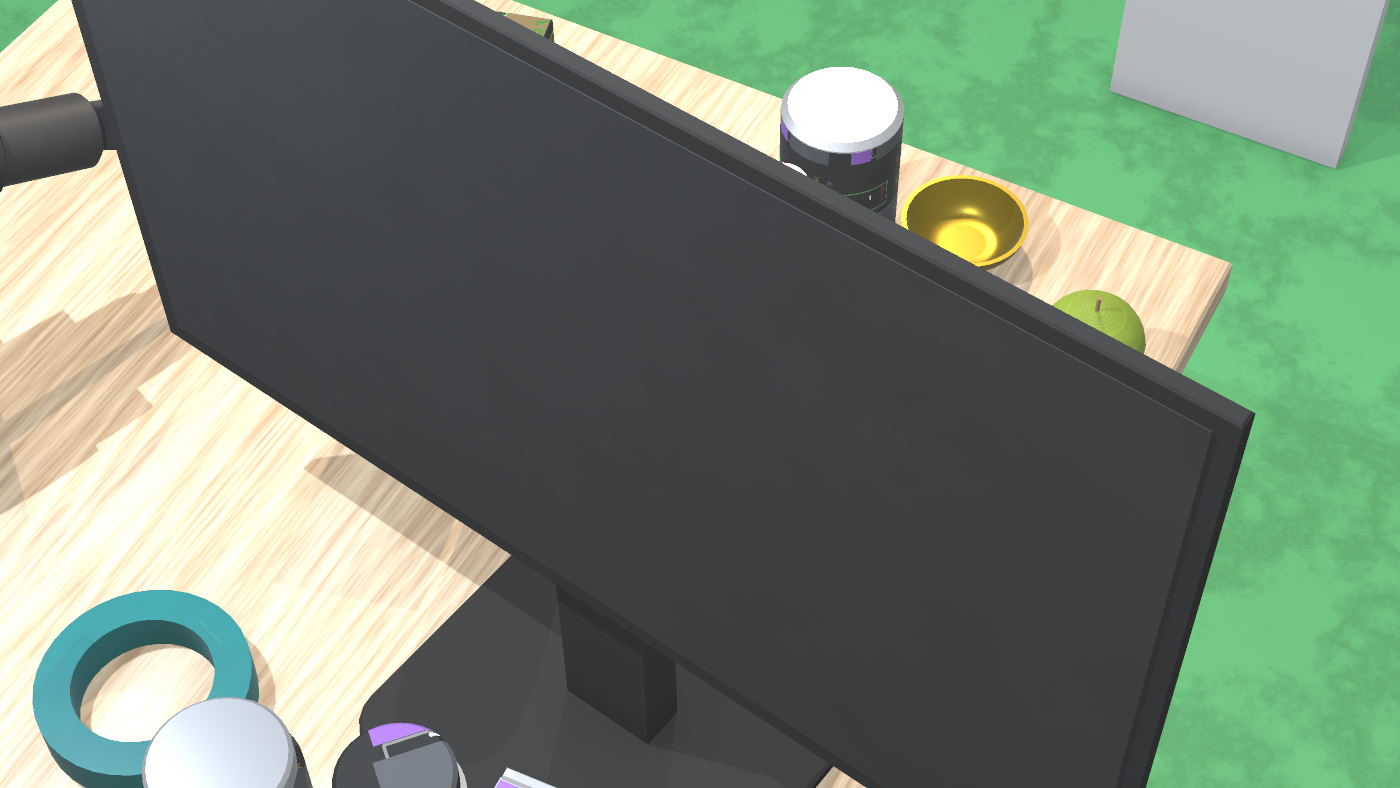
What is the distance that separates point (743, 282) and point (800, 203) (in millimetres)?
60

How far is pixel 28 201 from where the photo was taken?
1.428 meters

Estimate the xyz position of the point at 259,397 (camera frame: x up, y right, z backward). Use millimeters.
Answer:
(-2, -264, -1321)

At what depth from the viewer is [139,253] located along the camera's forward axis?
139.7cm

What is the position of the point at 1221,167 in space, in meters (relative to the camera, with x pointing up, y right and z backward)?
(0.277, 0.638, -2.692)

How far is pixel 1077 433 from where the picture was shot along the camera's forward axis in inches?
28.91

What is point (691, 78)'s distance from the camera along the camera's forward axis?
149.5 cm

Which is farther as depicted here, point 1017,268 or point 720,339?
point 1017,268

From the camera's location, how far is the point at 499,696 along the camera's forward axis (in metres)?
1.176

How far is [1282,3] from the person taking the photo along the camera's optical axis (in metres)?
2.550

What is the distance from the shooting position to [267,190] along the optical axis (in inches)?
39.40

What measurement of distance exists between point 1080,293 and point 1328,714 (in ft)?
3.493

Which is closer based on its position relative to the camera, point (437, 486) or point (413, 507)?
point (437, 486)

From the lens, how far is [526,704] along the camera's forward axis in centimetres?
117.2

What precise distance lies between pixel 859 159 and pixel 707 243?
0.517m

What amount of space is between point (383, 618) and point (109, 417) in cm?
22.8
